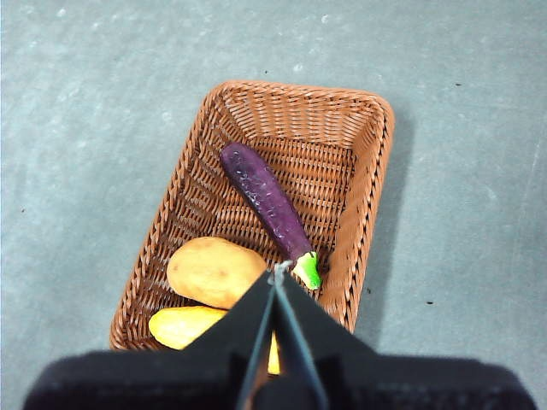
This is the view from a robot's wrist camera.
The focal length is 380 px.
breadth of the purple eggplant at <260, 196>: 3.2 centimeters.
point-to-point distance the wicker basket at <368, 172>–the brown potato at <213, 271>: 15.8 centimeters.
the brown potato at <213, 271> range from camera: 31.4 centimeters.
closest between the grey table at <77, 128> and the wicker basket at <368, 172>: The wicker basket.
